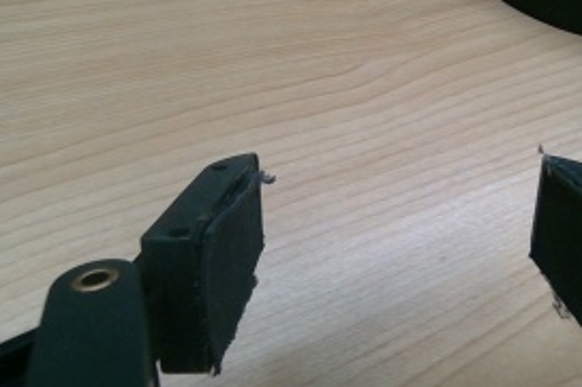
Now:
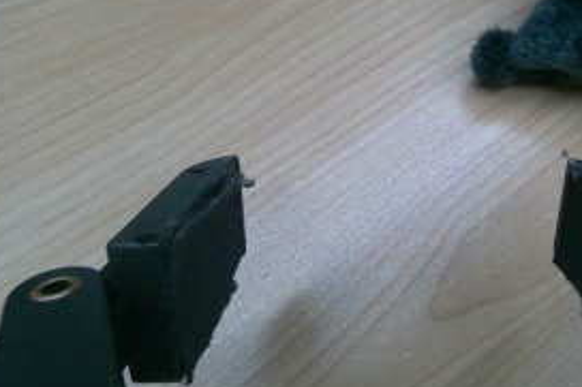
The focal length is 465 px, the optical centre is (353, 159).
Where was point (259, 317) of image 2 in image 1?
[437, 290]
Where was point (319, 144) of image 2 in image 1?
[490, 167]
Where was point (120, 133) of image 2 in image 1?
[323, 114]
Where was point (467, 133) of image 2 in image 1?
out of view
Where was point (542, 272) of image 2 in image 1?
out of view
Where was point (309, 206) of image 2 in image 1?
[480, 213]
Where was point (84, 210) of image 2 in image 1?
[293, 166]
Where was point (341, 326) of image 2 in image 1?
[505, 315]
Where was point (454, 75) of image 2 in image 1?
out of view
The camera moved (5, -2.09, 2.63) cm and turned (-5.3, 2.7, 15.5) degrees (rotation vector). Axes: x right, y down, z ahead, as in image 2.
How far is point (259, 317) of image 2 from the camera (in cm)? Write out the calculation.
In image 1: (437, 290)
Lens distortion: small
With the camera's turn undone = (437, 290) rotated by (5.3, -2.7, -15.5) degrees = (439, 221)
Parallax in x = 439 - 259 = 180 px
Pixels from centre = 439 - 353 = 86 px
Depth = (focal length × move right - pixels from centre × move ahead) / parallax = (465 × 5 - 86 × 2.63) / 180 = (2325 - 226.18) / 180 = 2098.82 / 180 = 11.7 cm
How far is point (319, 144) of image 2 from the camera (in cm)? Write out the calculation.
In image 1: (490, 167)
Lens distortion: small
With the camera's turn undone = (490, 167) rotated by (5.3, -2.7, -15.5) degrees = (459, 91)
Parallax in x = 459 - 319 = 140 px
Pixels from centre = 459 - 353 = 106 px
Depth = (focal length × move right - pixels from centre × move ahead) / parallax = (465 × 5 - 106 × 2.63) / 140 = (2325 - 278.78) / 140 = 2046.22 / 140 = 14.6 cm
